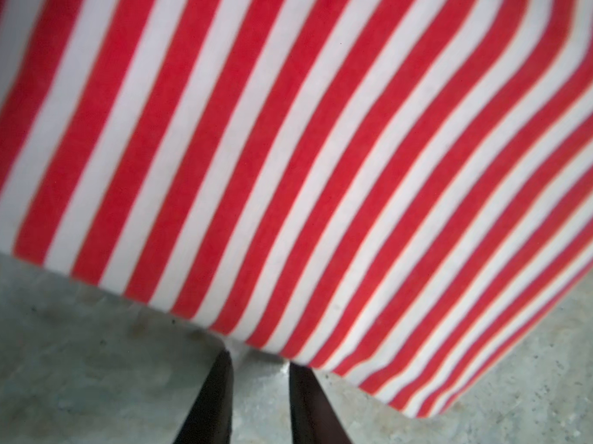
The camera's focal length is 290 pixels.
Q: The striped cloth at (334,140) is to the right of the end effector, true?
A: yes
